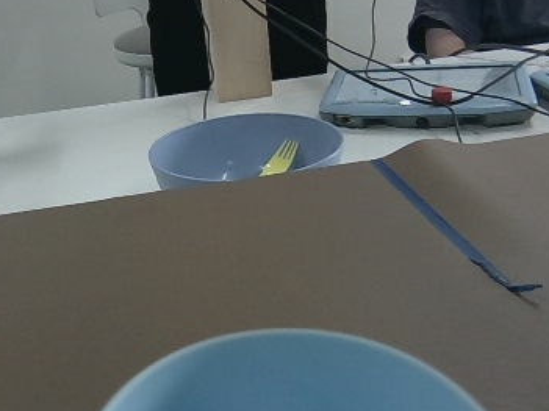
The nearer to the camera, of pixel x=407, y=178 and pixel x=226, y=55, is pixel x=407, y=178.
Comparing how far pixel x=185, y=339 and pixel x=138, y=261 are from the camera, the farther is pixel x=138, y=261.
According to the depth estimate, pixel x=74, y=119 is 118 centimeters from the camera.
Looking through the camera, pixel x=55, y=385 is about 39 centimeters away.
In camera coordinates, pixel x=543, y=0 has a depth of 158 centimeters.
